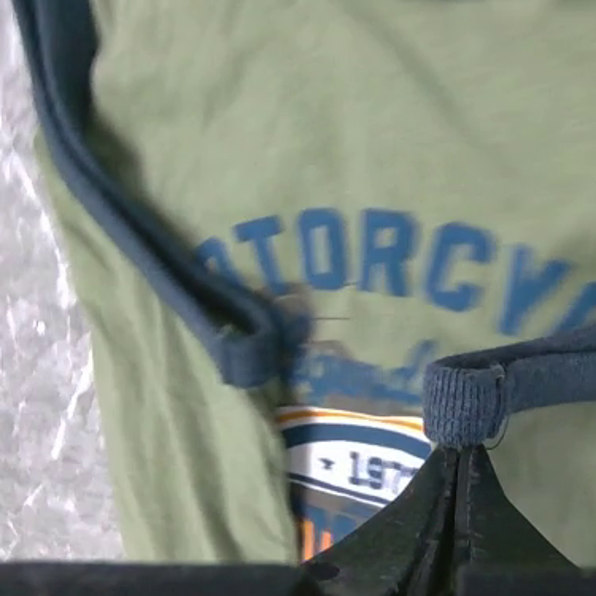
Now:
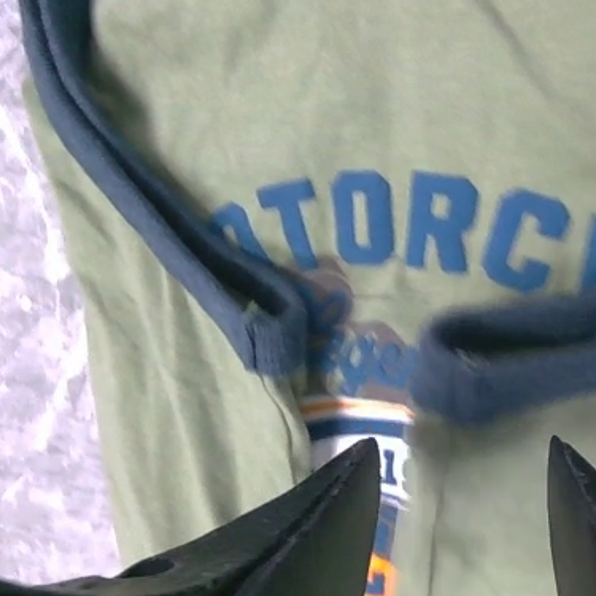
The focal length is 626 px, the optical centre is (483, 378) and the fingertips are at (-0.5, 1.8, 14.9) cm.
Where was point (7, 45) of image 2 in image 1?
[22, 104]
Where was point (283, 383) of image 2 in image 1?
[258, 395]
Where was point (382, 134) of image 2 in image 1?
[336, 176]
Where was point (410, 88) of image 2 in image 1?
[357, 137]
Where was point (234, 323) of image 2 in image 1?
[214, 343]
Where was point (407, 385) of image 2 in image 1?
[366, 395]
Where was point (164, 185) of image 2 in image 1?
[154, 223]
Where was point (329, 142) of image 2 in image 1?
[292, 184]
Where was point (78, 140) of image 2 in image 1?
[82, 187]
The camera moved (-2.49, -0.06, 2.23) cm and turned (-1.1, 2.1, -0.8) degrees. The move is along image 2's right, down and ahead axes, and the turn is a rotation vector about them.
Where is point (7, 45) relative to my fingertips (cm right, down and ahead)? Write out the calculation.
In image 1: (22, 104)
Lens distortion: small
Corrected for the turn = (22, 104) rotated by (1.1, -2.1, 0.8) degrees = (-15, 75)
Parallax in y = 75 − 45 = 30 px
Pixels from centre = 75 − 378 = -303 px
Depth = (focal length × move down − pixels from centre × move ahead) ÷ parallax = (626 × (-0.06) − (-303) × 2.23) ÷ 30 = (-37.56 − (-675.69)) ÷ 30 = 638.13 ÷ 30 = 21.3 cm
Right of the camera ≈ -16.4 cm
Down from the camera ≈ -11.5 cm
From the fingertips = (right, down, depth) − fingertips = (-16.4, -11.5, 21.3) − (-0.5, 1.8, 14.9) = (-15.9, -13.3, 6.4) cm
If I closed now, would that point be between the fingertips? no
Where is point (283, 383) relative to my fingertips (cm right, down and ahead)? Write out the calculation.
In image 1: (258, 395)
Lens distortion: small
Corrected for the turn = (258, 395) rotated by (1.1, -2.1, 0.8) degrees = (232, 380)
Parallax in x = 232 − 283 = -51 px
Pixels from centre = 232 − 483 = -251 px
Depth = (focal length × move right − pixels from centre × move ahead) ÷ parallax = (626 × (-2.49) − (-251) × 2.23) ÷ (-51) = (-1558.74 − (-559.73)) ÷ (-51) = -999.01 ÷ (-51) = 19.6 cm
Right of the camera = (x − centre x) × depth ÷ focal length = (283 − 483) × 19.6 ÷ 626 = -6.3 cm
Down from the camera = (y − centre y) × depth ÷ focal length = (383 − 378) × 19.6 ÷ 626 = 0.2 cm
From the fingertips = (right, down, depth) − fingertips = (-6.3, 0.2, 19.6) − (-0.5, 1.8, 14.9) = (-5.8, -1.6, 4.7) cm
If I closed now, would that point be between the fingertips? no
